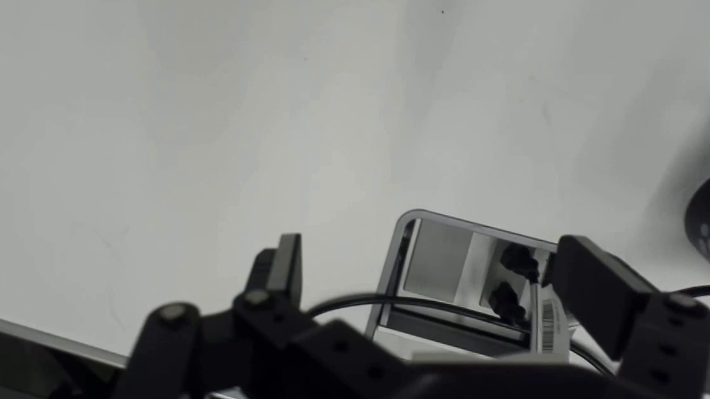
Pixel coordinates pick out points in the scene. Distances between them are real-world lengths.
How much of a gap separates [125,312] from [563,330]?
1.338 feet

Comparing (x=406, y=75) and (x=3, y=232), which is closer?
(x=406, y=75)

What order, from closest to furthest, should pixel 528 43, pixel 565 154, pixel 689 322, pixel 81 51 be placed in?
pixel 689 322 → pixel 528 43 → pixel 565 154 → pixel 81 51

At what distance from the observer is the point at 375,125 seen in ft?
1.125

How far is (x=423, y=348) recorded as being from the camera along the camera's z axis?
0.415 metres

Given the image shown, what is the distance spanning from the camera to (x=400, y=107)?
334 mm

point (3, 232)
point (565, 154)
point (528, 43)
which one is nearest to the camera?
point (528, 43)

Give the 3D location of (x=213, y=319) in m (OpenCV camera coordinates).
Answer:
(-0.035, 0.030, 0.115)

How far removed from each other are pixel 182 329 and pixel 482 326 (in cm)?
35.5

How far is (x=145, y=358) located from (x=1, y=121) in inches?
16.66

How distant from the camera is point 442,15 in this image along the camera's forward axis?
30.9cm

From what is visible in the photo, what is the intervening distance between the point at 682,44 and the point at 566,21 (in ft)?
0.236

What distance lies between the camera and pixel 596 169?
33.7 cm

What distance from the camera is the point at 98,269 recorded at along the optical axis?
457mm

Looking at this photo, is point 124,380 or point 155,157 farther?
point 155,157

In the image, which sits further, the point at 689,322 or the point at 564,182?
the point at 564,182

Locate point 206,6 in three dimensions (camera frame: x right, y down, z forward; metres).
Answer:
(-0.108, -0.141, 0.335)

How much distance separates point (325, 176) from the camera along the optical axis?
1.201ft

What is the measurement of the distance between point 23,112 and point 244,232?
219mm

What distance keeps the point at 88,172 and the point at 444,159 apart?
0.311 meters

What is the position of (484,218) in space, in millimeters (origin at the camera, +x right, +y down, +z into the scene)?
(99, 14, 364)

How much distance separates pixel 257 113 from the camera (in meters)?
0.355

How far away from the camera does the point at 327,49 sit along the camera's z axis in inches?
12.90
